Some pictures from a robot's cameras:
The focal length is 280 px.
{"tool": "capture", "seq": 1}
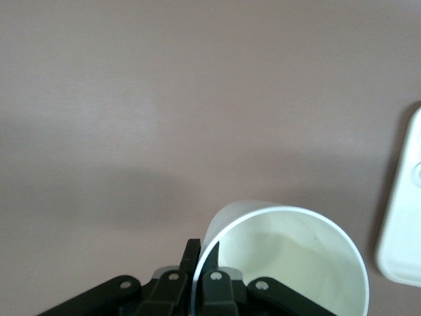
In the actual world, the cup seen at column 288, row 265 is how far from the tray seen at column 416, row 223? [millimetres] 238
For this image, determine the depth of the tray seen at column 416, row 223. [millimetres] 322
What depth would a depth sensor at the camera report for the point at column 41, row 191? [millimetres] 330
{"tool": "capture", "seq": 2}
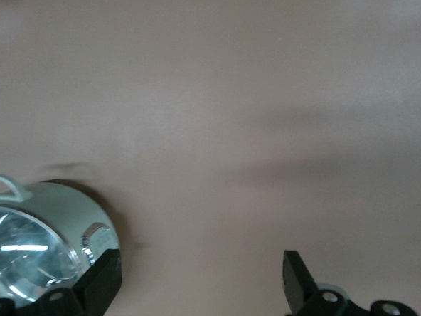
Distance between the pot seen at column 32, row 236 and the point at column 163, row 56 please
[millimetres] 376
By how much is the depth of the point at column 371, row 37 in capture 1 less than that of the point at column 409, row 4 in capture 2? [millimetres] 114
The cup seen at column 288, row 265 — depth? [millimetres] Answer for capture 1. 185
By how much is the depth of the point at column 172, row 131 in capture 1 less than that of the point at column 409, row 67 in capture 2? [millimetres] 115
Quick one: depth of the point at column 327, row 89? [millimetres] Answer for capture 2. 452
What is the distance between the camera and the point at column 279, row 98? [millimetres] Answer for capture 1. 318
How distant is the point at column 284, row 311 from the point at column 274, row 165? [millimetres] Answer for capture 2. 279
